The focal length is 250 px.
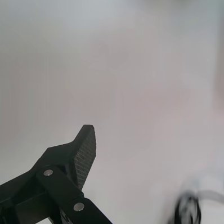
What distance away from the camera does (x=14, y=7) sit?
1.262 ft

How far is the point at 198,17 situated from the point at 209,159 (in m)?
0.25

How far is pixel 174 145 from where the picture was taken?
0.32 m

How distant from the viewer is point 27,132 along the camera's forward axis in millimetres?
314

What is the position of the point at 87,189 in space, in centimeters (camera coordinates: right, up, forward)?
(-2.7, -9.0, 29.4)

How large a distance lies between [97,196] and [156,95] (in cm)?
15.7

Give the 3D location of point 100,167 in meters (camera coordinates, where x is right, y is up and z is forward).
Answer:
(-0.013, -0.068, 0.306)

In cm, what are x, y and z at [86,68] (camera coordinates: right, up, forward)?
(-3.3, 6.0, 35.5)

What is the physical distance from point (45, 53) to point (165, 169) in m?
0.22

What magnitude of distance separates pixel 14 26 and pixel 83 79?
12.2cm

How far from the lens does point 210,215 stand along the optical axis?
28.9 cm

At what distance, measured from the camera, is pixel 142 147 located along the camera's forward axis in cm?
31.7

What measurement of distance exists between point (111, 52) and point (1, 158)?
19.8 centimetres

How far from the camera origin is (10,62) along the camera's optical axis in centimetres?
34.9

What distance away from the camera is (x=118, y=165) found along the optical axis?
0.31m

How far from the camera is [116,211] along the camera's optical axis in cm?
28.7

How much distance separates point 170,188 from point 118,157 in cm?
7.6

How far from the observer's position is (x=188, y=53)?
38.1 cm
